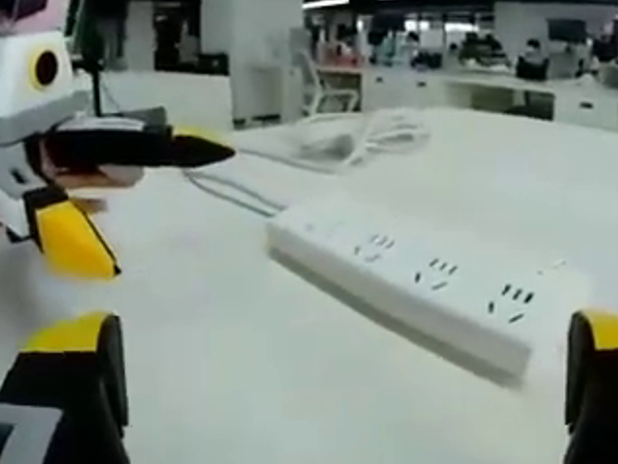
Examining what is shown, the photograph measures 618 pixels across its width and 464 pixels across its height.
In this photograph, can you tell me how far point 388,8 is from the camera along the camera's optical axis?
4701 mm

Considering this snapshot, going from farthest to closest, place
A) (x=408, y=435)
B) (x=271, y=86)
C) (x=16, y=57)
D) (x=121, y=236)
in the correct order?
(x=271, y=86) > (x=121, y=236) > (x=16, y=57) > (x=408, y=435)

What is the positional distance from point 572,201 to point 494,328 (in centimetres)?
28.2

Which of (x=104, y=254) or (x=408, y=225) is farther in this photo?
(x=408, y=225)

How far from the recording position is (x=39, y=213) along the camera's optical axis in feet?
0.521

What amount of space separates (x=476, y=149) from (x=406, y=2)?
4.941m

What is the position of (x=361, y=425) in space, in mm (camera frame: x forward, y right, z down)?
(159, 20, 83)

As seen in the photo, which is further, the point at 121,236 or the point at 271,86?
the point at 271,86

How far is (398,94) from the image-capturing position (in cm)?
284.1

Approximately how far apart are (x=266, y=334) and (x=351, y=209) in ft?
0.391

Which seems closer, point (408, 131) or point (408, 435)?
point (408, 435)

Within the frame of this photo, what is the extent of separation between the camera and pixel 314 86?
126.91 inches

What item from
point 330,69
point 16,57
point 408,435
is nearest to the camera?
point 408,435

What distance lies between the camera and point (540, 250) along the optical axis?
0.282 metres

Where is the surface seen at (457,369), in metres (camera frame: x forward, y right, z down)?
(0.183, 0.068, 0.069)

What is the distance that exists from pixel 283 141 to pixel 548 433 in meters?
0.570

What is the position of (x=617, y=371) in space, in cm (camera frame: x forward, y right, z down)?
(7.8, 7.4, 4.0)

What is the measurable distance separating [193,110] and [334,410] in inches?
84.86

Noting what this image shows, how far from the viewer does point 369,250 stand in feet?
0.807

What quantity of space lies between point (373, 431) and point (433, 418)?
0.026m

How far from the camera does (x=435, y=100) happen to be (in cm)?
264.3

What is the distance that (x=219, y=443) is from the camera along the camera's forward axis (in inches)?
5.93

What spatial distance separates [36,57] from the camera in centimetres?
20.4
